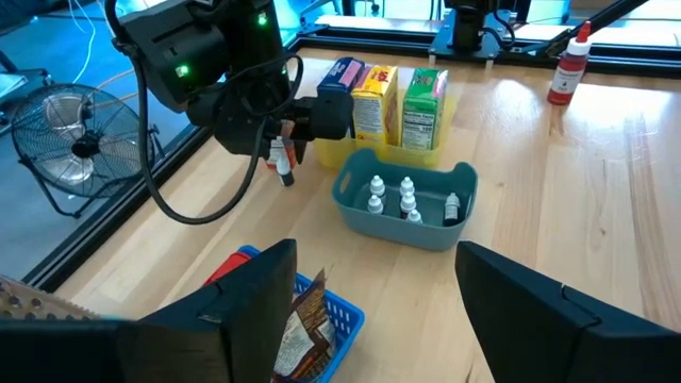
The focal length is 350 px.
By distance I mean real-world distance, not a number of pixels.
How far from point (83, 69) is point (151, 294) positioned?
335.2cm

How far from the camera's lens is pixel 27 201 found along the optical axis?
188.2cm

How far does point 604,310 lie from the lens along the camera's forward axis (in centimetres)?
6.3

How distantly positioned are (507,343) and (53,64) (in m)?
4.070

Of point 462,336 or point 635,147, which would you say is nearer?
point 462,336

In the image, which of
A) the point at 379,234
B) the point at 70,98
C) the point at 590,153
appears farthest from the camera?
the point at 70,98

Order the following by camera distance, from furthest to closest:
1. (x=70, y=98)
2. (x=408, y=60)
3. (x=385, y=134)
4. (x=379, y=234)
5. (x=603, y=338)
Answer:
(x=70, y=98)
(x=408, y=60)
(x=385, y=134)
(x=379, y=234)
(x=603, y=338)

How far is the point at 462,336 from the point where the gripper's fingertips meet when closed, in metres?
0.270

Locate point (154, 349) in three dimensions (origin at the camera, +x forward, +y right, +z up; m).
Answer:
(0.041, -0.022, -0.018)

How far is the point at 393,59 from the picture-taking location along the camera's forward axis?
0.705m

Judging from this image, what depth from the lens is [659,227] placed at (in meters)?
0.380

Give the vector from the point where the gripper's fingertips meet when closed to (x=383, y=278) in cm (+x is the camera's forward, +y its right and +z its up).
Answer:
(27.2, 3.4, -7.3)

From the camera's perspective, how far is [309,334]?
28.6 centimetres

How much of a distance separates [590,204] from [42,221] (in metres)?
2.291

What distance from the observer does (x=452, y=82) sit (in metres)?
0.621

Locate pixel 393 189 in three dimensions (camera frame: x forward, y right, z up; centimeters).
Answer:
(45.8, 6.6, 0.7)

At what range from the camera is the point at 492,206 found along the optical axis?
0.427 metres

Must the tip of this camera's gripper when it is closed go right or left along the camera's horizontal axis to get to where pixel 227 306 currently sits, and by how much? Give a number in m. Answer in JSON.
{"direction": "left", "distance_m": 0.031}

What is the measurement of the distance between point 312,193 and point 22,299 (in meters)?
0.310

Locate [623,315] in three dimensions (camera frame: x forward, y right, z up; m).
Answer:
(0.062, 0.051, -0.022)

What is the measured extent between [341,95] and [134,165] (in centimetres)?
162.3

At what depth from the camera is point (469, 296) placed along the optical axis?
9.5 centimetres

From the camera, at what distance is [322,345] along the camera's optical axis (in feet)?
0.987

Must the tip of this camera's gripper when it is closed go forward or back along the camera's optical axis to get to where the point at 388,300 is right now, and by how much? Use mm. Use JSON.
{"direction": "forward", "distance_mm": 254}

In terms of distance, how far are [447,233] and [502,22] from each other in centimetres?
54.1

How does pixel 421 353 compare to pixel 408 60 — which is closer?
pixel 421 353

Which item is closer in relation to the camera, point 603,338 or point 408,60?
point 603,338
